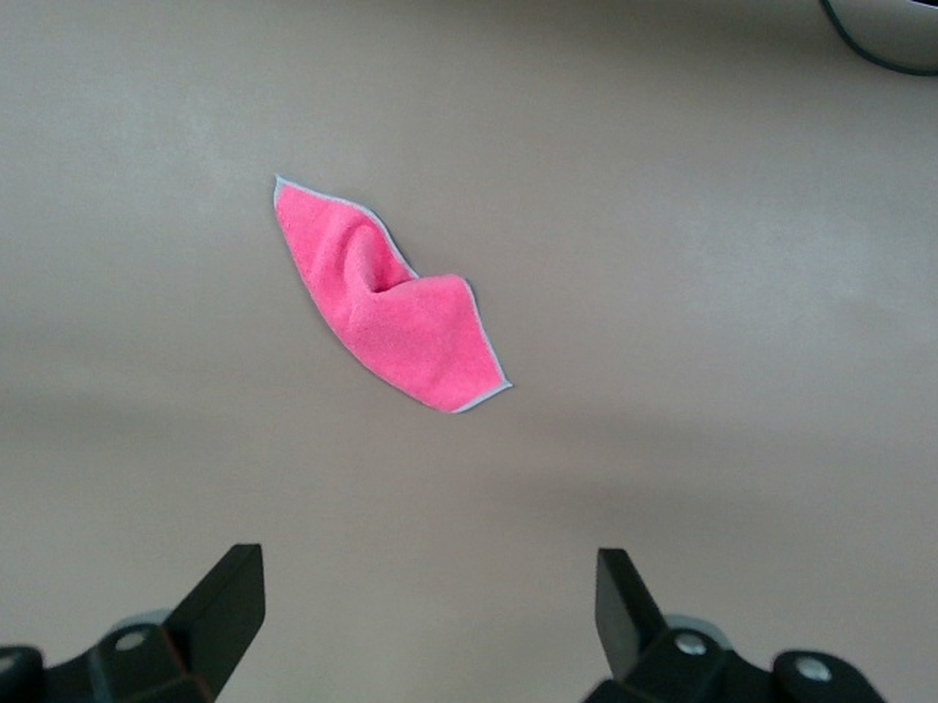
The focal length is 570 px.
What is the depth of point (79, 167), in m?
0.522
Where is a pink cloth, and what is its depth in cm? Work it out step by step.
Location: (408, 325)
Opposite edges: (282, 226), (505, 388)
Apparent size = √((505 − 282)² + (388 − 226)²) = 276 px
True size ≈ 26.7 cm
Depth = focal length × true size / apparent size = 570 × 26.7 / 276 = 55.1 cm
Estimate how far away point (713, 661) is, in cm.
9.9
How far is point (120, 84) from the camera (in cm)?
51.4
